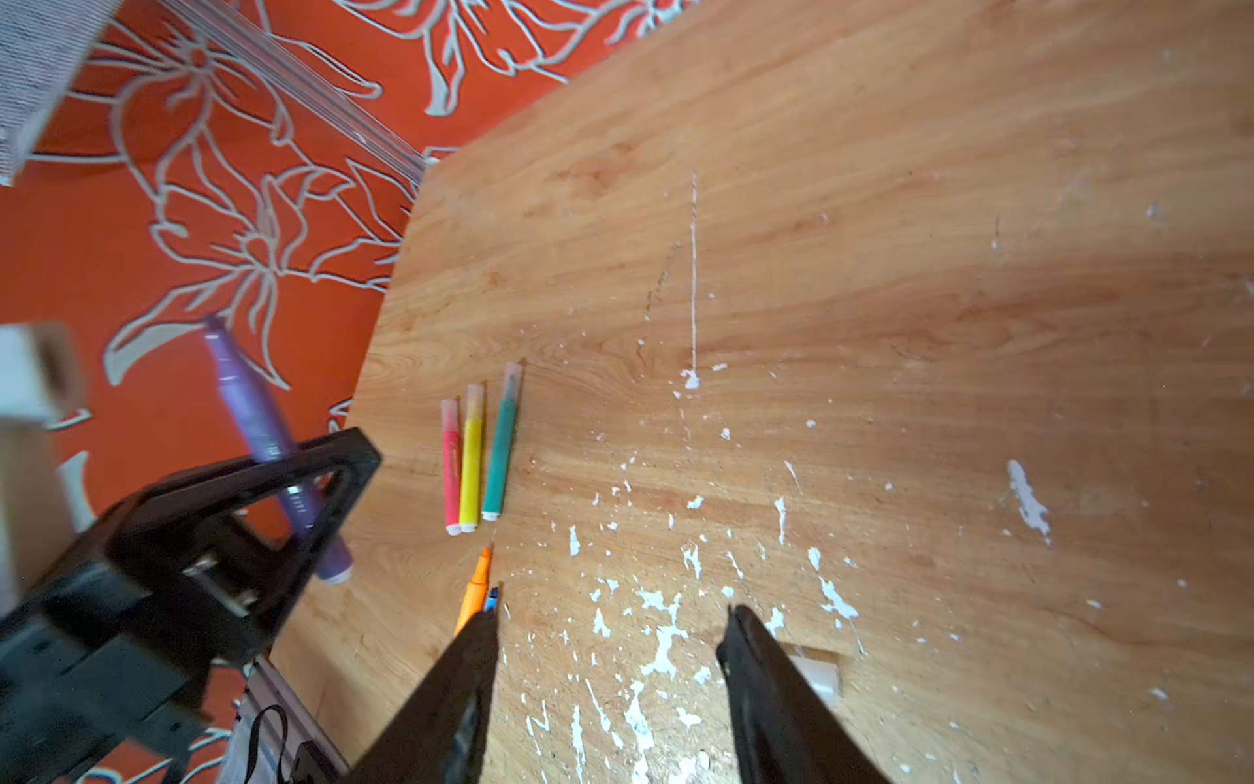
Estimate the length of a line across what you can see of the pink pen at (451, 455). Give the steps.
True size ≈ 13.6 cm
Edges: (449, 399), (455, 535)
Apparent size = √((455 - 449)² + (535 - 399)²) = 136 px
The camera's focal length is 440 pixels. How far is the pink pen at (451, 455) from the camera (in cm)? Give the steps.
Depth = focal length × true size / apparent size = 440 × 13.6 / 136 = 44.0 cm
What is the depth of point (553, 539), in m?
0.337
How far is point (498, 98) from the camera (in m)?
0.620
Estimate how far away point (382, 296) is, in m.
0.739
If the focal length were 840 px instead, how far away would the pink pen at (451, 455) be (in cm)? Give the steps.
Depth = focal length × true size / apparent size = 840 × 13.6 / 136 = 84.0 cm
